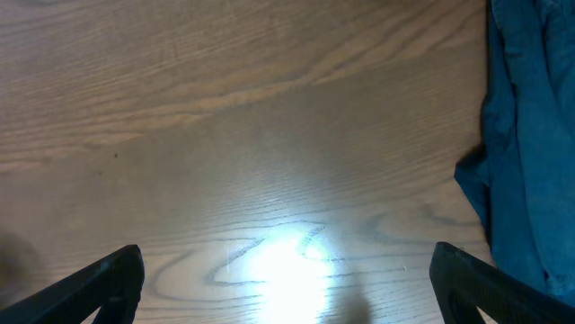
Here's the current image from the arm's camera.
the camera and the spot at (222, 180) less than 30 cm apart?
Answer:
no
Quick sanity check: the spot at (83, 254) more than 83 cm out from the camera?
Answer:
no
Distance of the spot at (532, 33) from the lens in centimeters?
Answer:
Somewhere near 29.8 cm.
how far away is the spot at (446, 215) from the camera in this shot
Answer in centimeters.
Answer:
Estimated at 35.9 cm.
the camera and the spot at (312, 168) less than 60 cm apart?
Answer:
yes
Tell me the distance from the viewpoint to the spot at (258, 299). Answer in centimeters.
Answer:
Somewhere near 41.0 cm.
